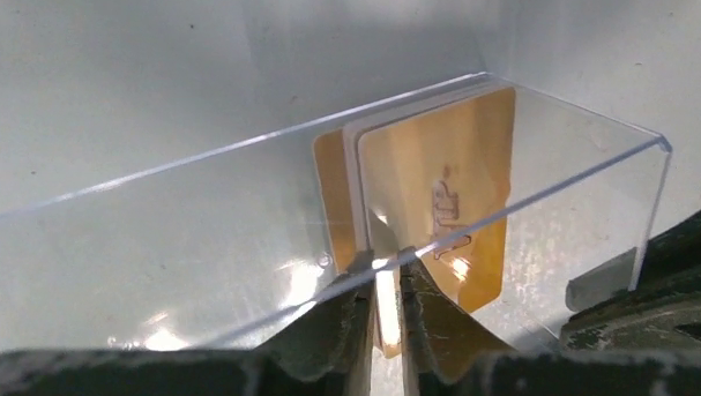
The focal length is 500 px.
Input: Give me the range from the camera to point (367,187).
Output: 0.141 metres
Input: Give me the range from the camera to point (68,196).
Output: 0.133 metres
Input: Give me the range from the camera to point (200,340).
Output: 0.170 metres
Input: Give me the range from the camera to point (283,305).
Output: 0.174 metres
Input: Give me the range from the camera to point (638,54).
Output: 0.168 metres
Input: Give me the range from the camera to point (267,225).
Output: 0.156 metres
